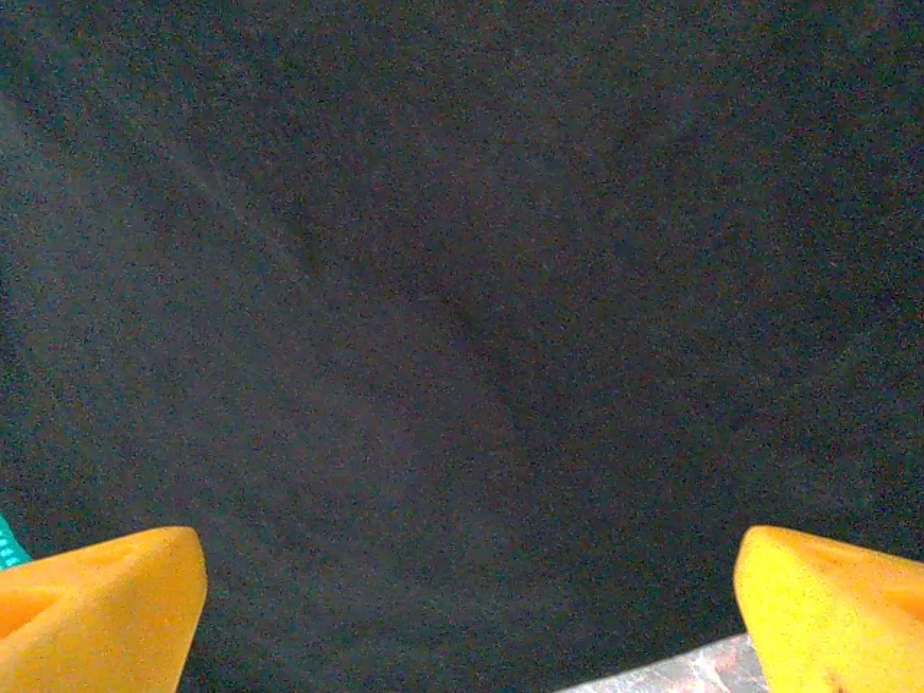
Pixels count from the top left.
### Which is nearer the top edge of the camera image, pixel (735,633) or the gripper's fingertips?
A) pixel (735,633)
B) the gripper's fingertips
B

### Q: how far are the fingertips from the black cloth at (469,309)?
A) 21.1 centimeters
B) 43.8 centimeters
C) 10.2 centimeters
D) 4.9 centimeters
C

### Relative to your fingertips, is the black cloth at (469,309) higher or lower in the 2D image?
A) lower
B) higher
B

